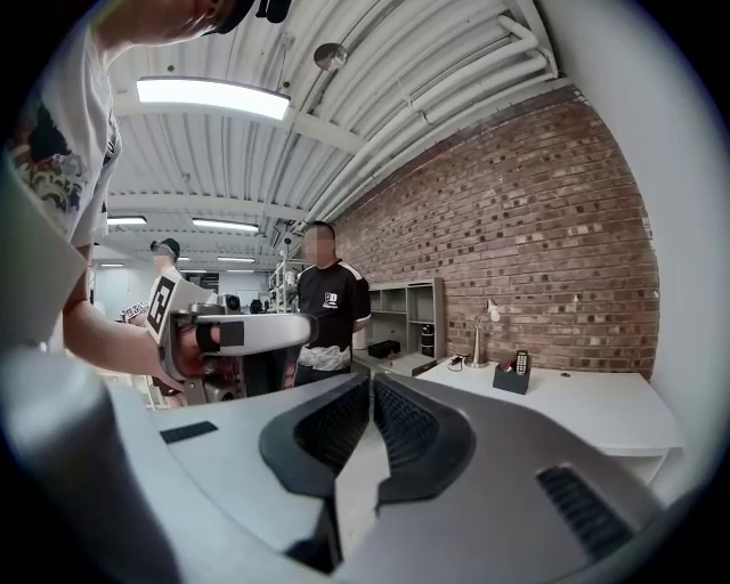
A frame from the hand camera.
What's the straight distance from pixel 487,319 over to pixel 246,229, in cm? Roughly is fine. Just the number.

389

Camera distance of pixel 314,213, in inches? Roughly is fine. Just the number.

99

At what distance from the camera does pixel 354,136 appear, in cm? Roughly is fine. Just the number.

146

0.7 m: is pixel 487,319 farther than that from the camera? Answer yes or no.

yes

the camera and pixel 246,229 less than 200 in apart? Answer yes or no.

yes

